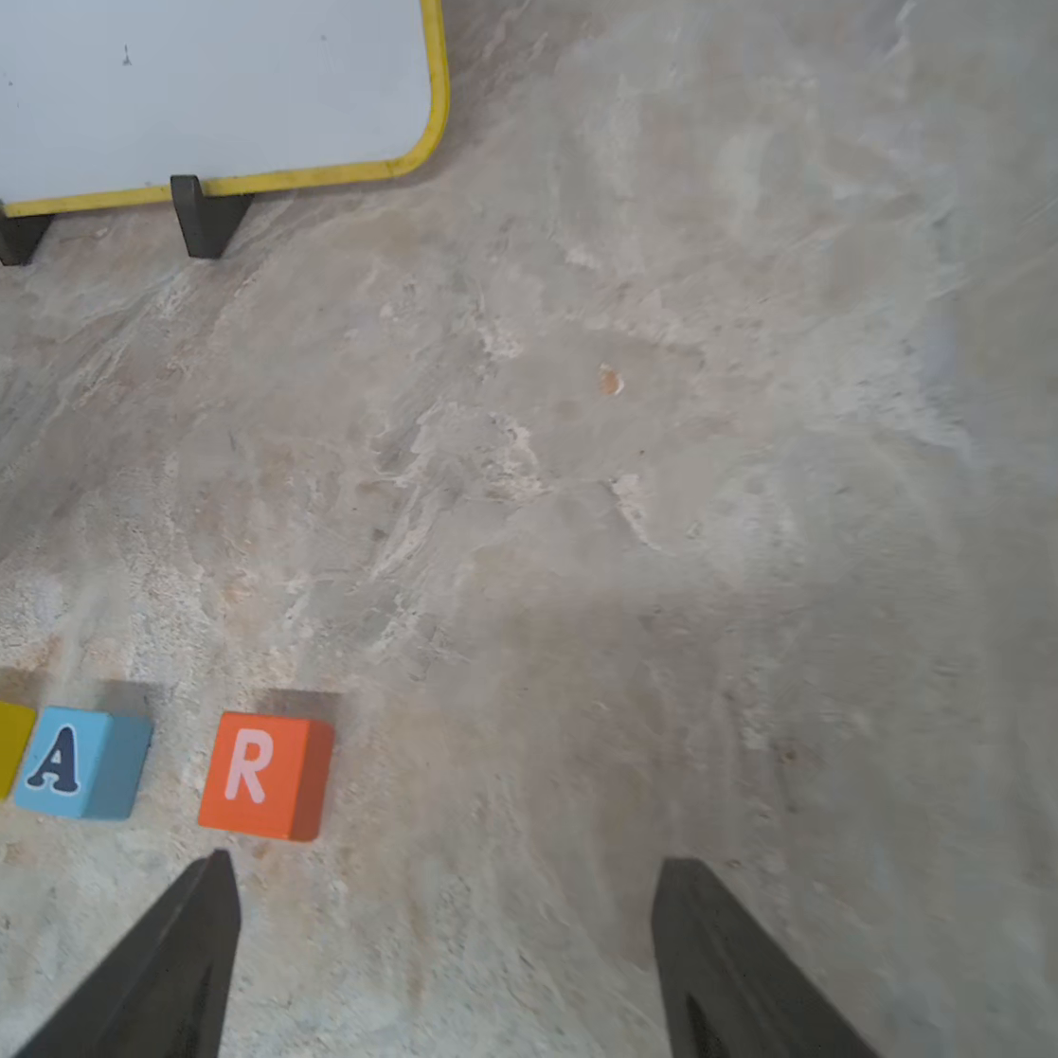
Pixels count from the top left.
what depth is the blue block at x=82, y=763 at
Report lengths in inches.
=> about 7.7 inches
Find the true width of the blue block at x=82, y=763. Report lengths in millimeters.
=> about 35 millimeters
